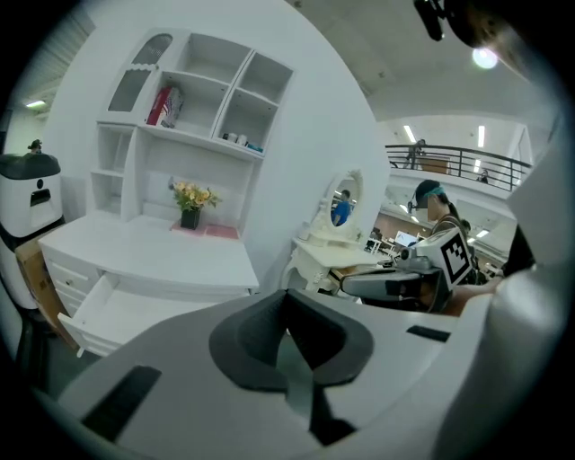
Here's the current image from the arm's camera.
Which sits closer to the camera, point column 287, row 190 or point column 165, row 238, in this frame? Answer: point column 165, row 238
Compare the depth of point column 282, row 269 and point column 261, row 118; which is closer to the camera? Answer: point column 261, row 118
Point column 315, row 220 or point column 325, row 299, which one's closer? Answer: point column 325, row 299
Please determine how far apart point column 287, row 190 and point column 282, row 269 are. Report lengths in centimetres. Number only. Answer: 78.6
how far apart point column 165, row 238 and point column 378, row 118
Report lengths in centimetres. Number only. Answer: 541.3
